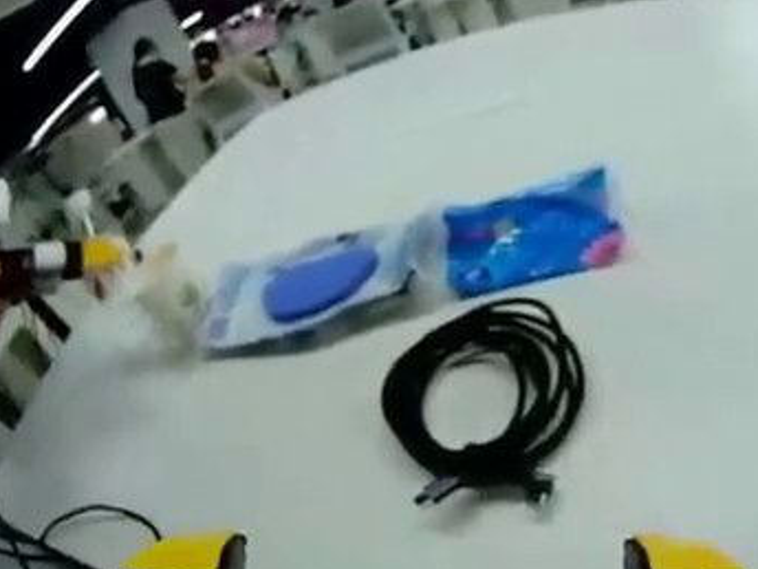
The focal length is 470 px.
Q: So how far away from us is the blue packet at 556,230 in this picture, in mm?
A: The blue packet at 556,230 sits about 316 millimetres away.
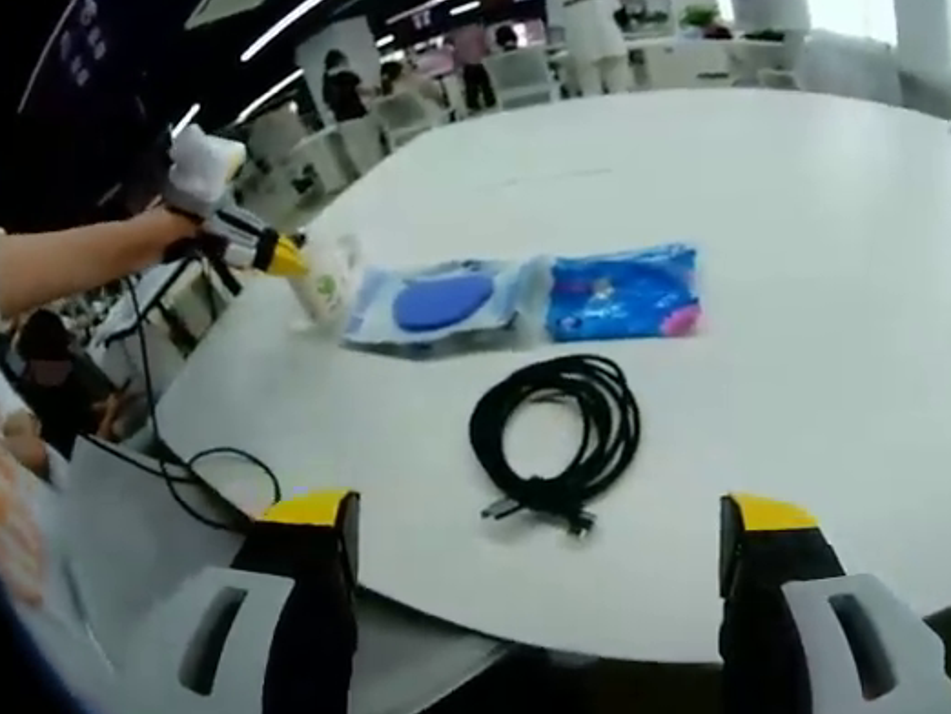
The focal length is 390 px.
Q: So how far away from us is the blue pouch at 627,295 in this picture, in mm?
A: The blue pouch at 627,295 sits about 313 millimetres away.
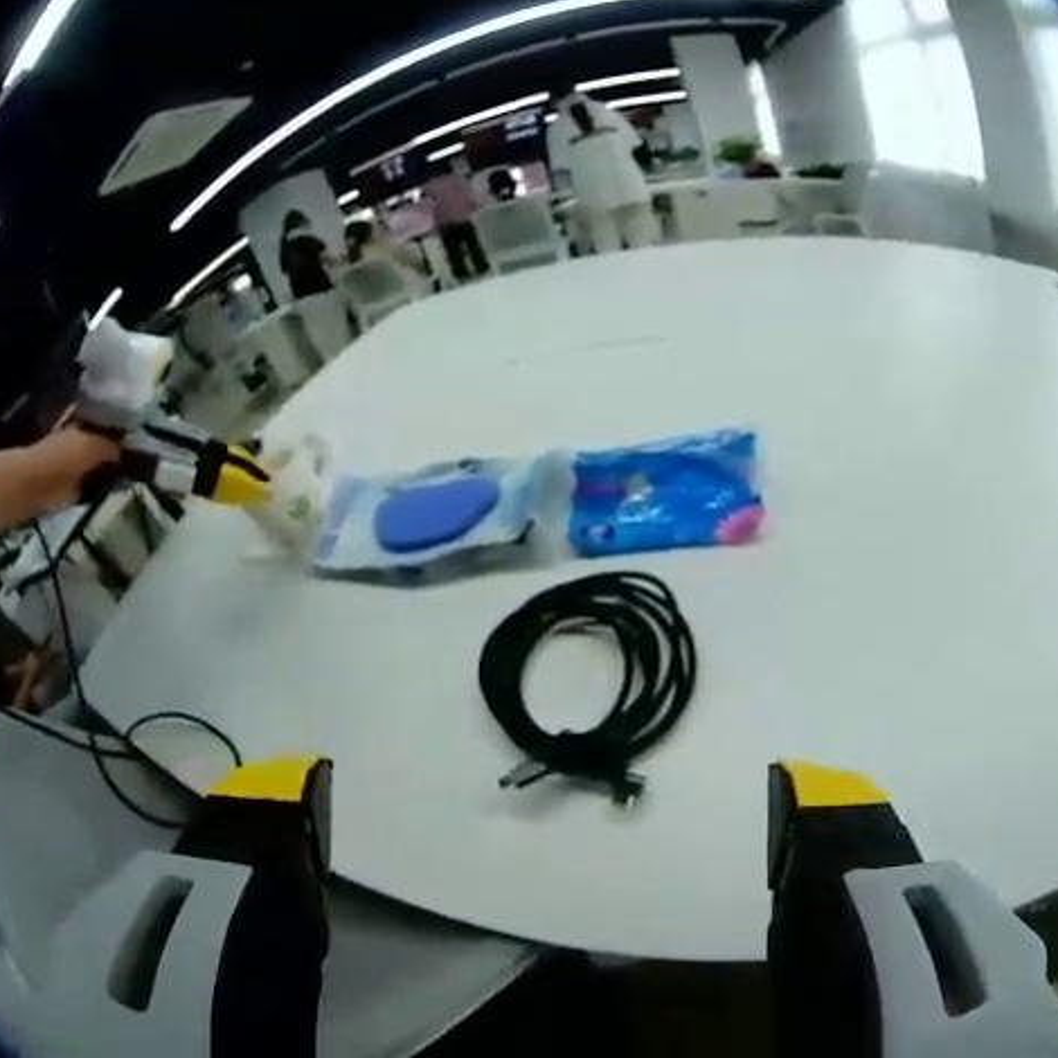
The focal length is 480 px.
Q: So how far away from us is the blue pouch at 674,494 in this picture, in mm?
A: The blue pouch at 674,494 sits about 303 millimetres away.
